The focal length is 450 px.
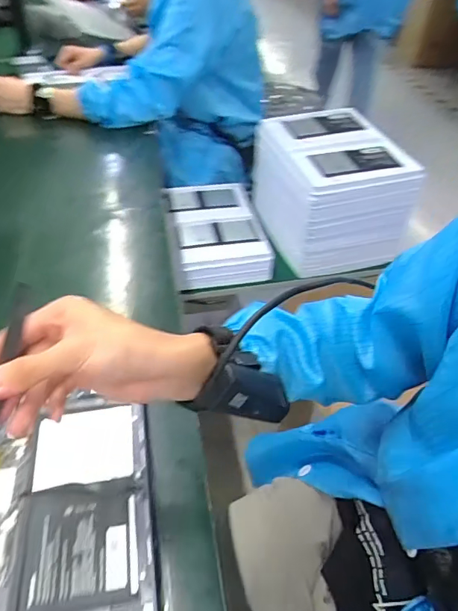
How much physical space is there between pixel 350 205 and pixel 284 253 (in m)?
0.169

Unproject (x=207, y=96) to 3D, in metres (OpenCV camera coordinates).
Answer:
(-0.052, -0.508, 1.093)

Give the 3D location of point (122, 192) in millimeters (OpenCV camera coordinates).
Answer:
(-195, -208, 825)

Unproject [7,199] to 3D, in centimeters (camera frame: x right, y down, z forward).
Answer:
(-39.5, -18.8, 80.2)

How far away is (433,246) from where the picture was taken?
0.341 metres

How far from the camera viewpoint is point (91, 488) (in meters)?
0.386

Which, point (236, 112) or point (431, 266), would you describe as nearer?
point (431, 266)

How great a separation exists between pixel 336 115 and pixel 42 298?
80.9 cm

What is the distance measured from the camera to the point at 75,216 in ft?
2.529

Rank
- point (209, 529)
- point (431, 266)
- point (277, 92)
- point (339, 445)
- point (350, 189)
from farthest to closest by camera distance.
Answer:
1. point (277, 92)
2. point (350, 189)
3. point (339, 445)
4. point (209, 529)
5. point (431, 266)

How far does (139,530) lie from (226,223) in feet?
2.572

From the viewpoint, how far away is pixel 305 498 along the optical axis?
1.804 feet

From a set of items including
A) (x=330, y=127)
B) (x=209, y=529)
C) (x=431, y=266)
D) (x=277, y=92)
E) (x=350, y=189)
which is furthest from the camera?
(x=277, y=92)

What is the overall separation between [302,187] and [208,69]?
0.383 meters

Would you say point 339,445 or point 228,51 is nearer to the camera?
point 339,445

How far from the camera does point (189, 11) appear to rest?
38.28 inches

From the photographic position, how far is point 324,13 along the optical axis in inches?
87.13

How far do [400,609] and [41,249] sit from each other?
653 mm

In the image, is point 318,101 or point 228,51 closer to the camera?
point 228,51

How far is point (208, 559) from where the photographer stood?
376 millimetres

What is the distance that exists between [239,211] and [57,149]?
42.8cm

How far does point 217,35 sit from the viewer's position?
3.353 ft

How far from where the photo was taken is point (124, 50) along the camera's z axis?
4.442ft
